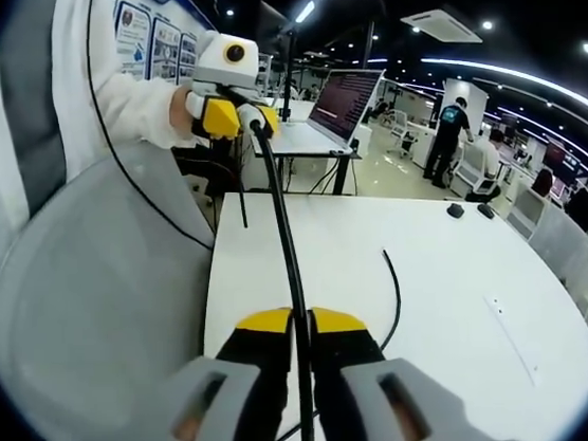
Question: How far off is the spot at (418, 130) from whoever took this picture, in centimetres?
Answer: 362.6cm

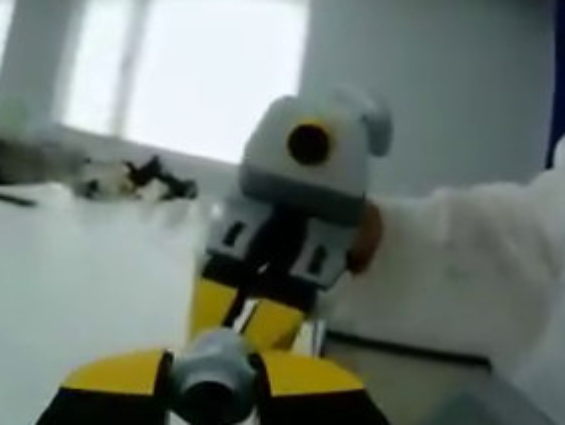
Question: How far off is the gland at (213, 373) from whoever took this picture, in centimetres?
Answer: 9.6cm

